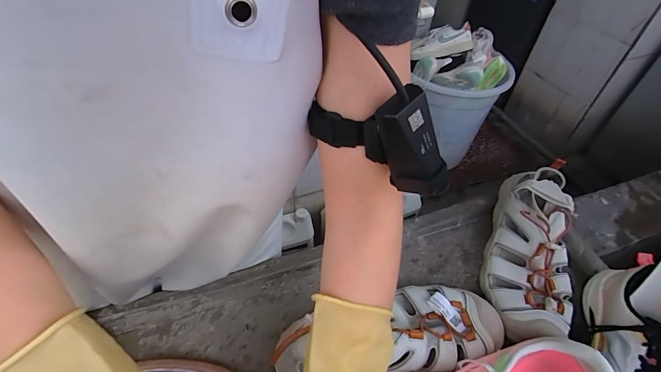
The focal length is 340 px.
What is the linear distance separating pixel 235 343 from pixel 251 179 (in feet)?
1.004

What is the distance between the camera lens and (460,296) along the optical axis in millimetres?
457

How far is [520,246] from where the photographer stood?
0.490 metres

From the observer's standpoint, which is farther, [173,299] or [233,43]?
[173,299]

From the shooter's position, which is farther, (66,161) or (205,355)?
(205,355)

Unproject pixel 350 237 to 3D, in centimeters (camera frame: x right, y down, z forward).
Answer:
(1.8, 4.6, 29.9)

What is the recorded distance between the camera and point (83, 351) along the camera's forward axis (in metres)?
0.221

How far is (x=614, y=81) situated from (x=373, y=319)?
140.3 cm

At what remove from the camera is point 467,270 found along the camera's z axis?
0.540 m

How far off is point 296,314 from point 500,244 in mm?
319

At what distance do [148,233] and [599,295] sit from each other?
562 millimetres

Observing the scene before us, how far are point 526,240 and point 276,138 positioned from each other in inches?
16.47

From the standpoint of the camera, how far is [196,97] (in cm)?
20.2

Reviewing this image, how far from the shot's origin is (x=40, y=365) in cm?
21.2

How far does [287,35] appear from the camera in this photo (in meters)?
0.199

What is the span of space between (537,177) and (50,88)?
57.0 centimetres

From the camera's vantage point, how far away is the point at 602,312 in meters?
0.446

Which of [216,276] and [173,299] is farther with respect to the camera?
[173,299]

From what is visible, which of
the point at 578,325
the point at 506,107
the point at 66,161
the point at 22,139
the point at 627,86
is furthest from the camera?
the point at 506,107

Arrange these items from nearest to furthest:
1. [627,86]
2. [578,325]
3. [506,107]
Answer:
[578,325]
[627,86]
[506,107]

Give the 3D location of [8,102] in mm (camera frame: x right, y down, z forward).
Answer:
(-137, -36, 144)

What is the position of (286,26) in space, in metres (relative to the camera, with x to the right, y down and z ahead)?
(-0.025, -0.091, 0.195)

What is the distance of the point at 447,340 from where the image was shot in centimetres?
41.3
